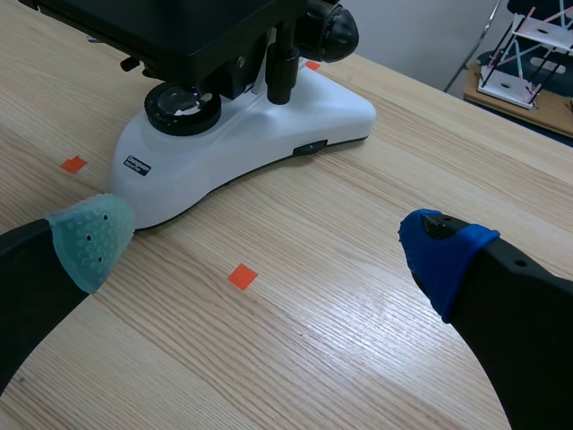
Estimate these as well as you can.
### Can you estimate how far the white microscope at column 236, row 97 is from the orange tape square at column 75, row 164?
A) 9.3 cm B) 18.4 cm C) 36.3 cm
B

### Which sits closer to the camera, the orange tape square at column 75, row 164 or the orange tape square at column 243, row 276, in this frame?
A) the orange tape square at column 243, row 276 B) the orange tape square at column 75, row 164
A

